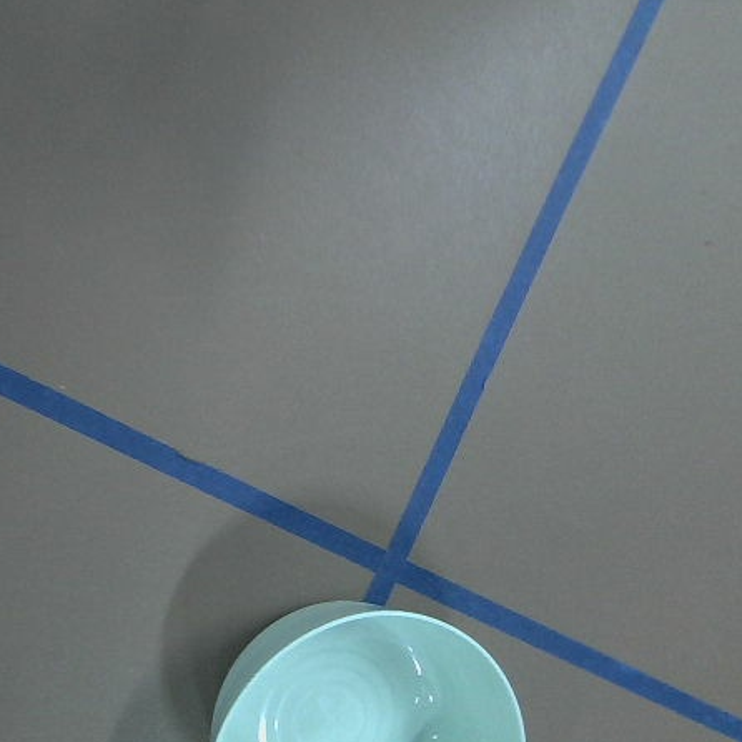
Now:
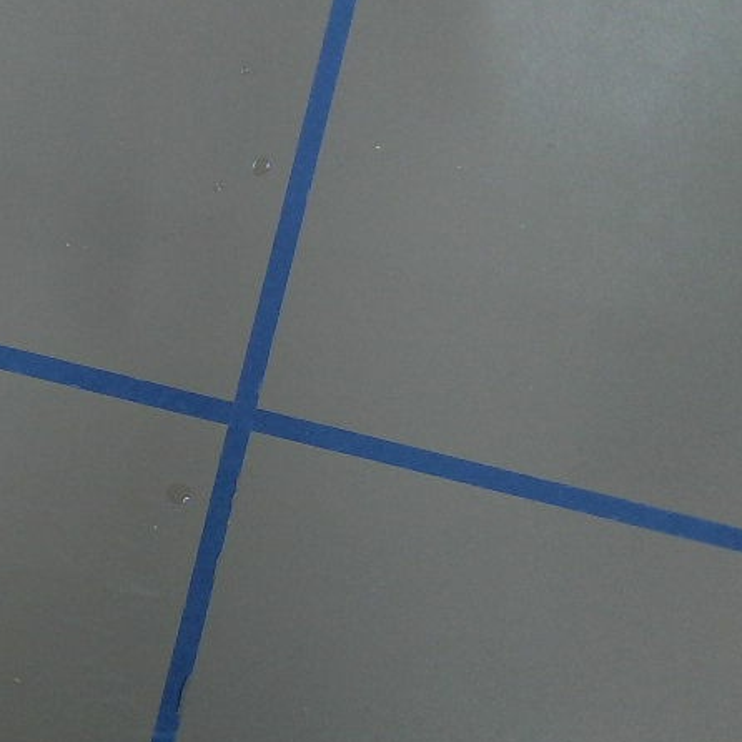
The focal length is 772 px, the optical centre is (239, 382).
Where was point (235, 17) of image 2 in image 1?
out of view
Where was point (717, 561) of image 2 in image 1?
out of view
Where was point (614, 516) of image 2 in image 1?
out of view
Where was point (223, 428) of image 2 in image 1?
out of view
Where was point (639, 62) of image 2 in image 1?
out of view
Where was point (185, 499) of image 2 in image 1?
out of view
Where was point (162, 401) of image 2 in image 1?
out of view
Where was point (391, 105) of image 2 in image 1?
out of view
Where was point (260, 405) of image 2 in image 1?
out of view
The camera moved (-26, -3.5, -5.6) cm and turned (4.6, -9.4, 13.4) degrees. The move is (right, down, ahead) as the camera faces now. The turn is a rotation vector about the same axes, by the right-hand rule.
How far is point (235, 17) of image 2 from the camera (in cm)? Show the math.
Same point in image 1: out of view, so can't triangulate
Estimated depth ≈ 33.9 cm
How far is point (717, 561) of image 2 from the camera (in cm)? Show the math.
Same point in image 1: out of view, so can't triangulate
Estimated depth ≈ 33.8 cm
